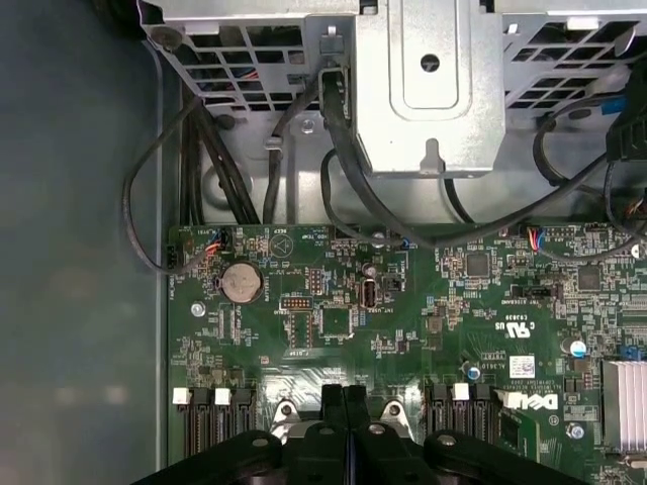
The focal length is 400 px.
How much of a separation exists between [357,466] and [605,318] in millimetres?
169

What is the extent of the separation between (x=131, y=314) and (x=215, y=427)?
2.92 inches

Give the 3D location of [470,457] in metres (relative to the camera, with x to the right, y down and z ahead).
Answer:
(0.037, 0.053, 0.099)

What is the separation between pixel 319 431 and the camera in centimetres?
11.2

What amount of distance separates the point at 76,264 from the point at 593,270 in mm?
237

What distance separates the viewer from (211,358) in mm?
209

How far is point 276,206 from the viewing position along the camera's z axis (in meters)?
0.23

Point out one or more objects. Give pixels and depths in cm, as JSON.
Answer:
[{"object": "grey drive cage", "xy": [425, 90], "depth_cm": 12.9}, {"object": "green motherboard", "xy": [334, 322], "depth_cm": 20.9}]

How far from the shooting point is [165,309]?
0.21 metres

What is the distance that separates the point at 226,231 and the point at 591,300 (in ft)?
0.64

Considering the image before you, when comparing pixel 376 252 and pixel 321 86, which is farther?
pixel 376 252

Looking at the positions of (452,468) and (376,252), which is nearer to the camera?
(452,468)

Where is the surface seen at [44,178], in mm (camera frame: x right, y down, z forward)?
(-83, -21, 119)

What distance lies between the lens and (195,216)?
8.83 inches

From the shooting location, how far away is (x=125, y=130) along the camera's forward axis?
0.17 metres

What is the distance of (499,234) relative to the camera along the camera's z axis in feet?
0.69

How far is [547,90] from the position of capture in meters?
0.19

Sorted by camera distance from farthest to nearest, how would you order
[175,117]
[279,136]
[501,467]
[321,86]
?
1. [279,136]
2. [175,117]
3. [321,86]
4. [501,467]
